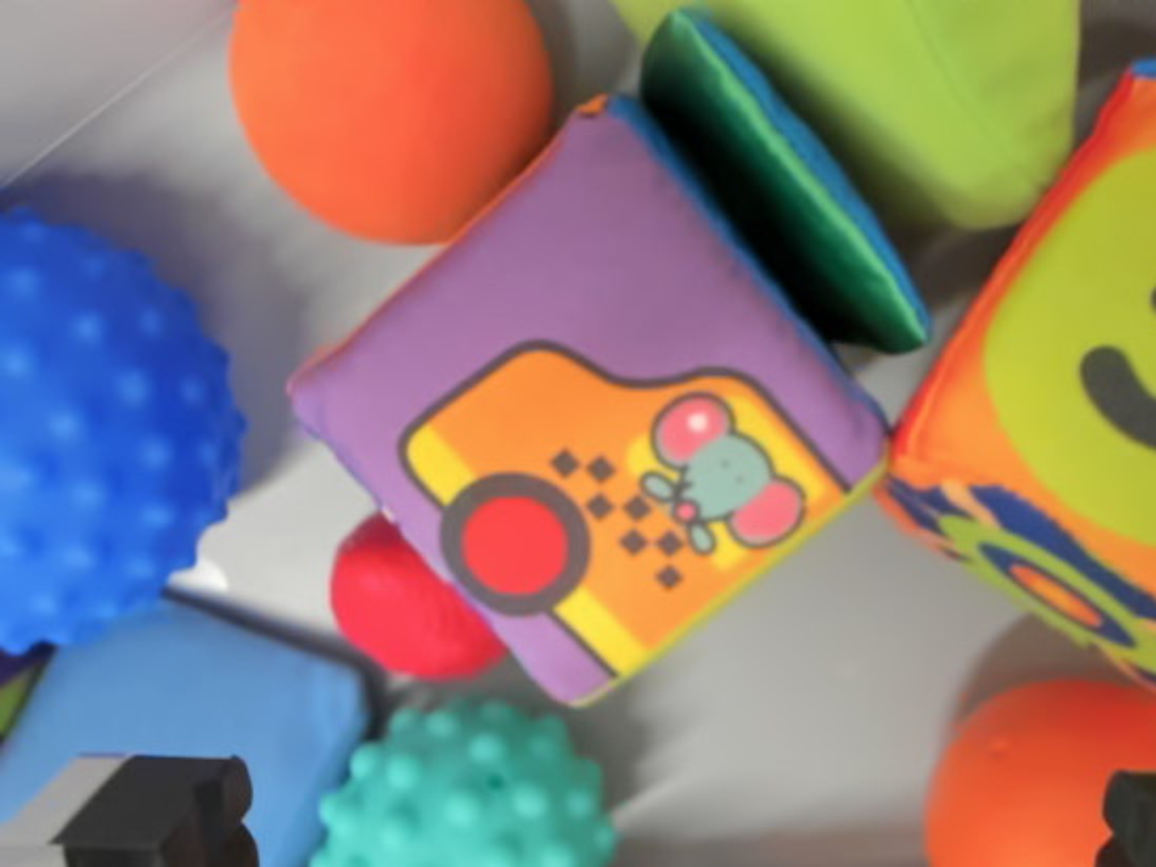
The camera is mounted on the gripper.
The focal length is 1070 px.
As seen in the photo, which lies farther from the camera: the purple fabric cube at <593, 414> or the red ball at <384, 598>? the red ball
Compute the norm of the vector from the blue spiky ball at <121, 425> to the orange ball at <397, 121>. 7.5 centimeters
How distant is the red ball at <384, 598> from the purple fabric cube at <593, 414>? 8.4 centimeters
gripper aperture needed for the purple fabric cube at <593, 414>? 7.5 centimeters
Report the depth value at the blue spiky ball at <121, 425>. 19.6 centimeters
